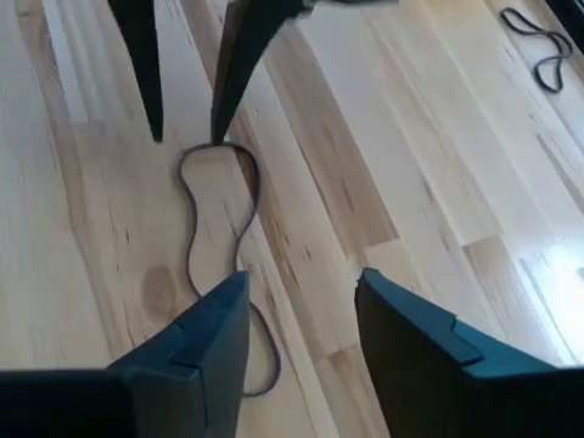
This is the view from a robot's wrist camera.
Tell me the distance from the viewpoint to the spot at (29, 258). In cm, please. 18.3
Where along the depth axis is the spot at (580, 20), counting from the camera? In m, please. 0.425
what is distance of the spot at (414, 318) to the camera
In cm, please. 7.6
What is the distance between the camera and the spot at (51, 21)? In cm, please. 23.6
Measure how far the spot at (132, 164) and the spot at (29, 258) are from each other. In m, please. 0.071
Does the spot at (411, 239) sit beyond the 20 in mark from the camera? No
